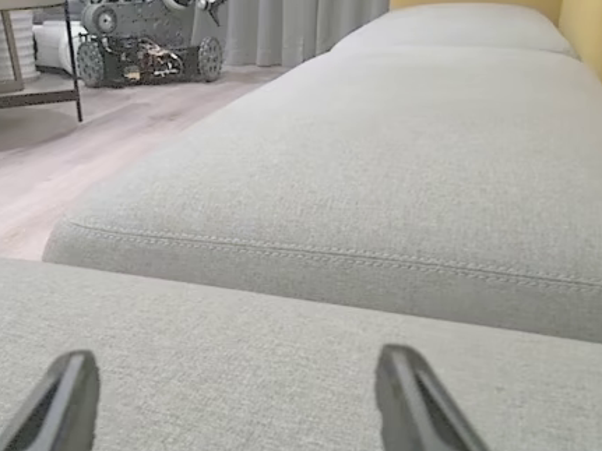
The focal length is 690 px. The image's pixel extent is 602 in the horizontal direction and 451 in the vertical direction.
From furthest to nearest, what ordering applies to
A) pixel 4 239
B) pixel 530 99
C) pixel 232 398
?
pixel 4 239 > pixel 530 99 > pixel 232 398

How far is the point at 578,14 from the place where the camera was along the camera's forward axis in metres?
1.87

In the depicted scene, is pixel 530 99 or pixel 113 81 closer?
pixel 530 99

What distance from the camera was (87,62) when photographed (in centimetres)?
325.6

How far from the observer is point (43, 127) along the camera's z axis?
2455 millimetres

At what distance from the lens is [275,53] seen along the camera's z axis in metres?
3.77

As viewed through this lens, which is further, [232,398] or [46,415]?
[232,398]

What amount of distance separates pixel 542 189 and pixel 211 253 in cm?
27.4

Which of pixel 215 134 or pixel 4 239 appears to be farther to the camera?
pixel 4 239

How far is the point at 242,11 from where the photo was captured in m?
3.74

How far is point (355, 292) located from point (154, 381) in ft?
0.88

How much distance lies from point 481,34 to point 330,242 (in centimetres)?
137.6

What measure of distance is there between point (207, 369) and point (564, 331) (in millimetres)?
303

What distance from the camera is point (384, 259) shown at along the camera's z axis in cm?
52.0

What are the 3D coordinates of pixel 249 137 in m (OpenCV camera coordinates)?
(-0.054, -0.088, 0.718)

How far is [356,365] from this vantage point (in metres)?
0.29

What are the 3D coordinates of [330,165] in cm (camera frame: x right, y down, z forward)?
(2.5, -5.2, 63.1)

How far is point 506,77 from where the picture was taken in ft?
3.47

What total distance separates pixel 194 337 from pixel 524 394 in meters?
0.14

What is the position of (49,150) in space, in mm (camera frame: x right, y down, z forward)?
(-791, -239, 2148)

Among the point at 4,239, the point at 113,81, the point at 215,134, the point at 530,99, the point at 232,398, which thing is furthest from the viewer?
the point at 113,81

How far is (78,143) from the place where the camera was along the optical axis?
7.293 ft

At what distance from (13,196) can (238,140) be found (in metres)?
1.19
